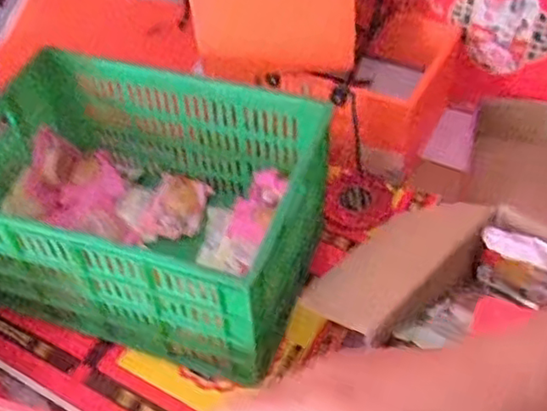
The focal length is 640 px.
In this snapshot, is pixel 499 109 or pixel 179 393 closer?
pixel 179 393

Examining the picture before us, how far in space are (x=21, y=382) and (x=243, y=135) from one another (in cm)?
48.2

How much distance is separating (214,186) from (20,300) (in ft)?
1.195

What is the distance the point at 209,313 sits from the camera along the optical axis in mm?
777

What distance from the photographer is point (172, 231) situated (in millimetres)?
1067

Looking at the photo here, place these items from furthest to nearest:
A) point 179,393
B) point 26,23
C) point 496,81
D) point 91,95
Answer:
point 26,23 → point 496,81 → point 91,95 → point 179,393

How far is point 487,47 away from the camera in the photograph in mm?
1153

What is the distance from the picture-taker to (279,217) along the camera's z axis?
0.894m

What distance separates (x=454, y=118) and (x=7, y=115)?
0.813 metres

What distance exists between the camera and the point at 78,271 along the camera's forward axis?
0.828 m

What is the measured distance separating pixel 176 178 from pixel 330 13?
14.77 inches

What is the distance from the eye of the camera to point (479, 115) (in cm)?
124.0

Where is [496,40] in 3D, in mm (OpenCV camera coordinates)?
(393, -291, 1135)

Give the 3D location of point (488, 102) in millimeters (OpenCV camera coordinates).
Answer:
(408, -195, 1219)

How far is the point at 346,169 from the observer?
1158mm

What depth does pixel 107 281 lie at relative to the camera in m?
0.824

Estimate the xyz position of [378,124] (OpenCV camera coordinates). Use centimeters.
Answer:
(17.6, -13.6, 107.6)

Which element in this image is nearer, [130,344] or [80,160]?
[130,344]

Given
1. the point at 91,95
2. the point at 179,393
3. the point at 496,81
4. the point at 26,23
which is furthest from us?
the point at 26,23

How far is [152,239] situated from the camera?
1052 mm

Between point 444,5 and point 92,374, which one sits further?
point 444,5

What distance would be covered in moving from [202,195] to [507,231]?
51.9 cm

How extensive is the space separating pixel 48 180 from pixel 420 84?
716 mm
